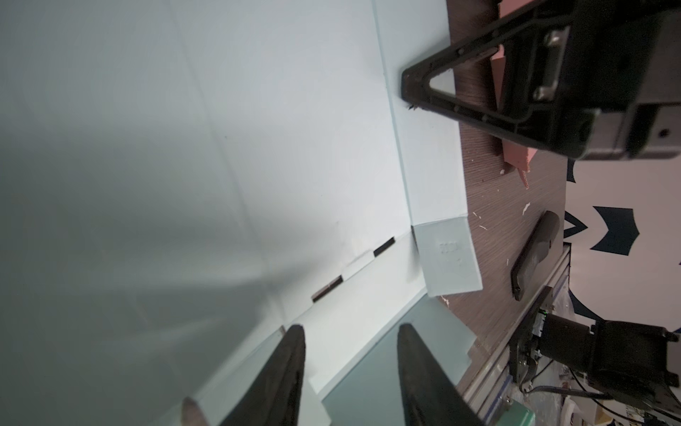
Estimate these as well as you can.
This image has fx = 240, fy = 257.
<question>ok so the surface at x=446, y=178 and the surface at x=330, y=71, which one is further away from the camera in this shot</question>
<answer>I think the surface at x=446, y=178.</answer>
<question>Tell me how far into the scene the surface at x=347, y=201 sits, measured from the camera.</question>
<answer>About 12.9 cm.</answer>
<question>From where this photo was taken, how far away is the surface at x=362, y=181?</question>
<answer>It's about 13.5 cm away.</answer>
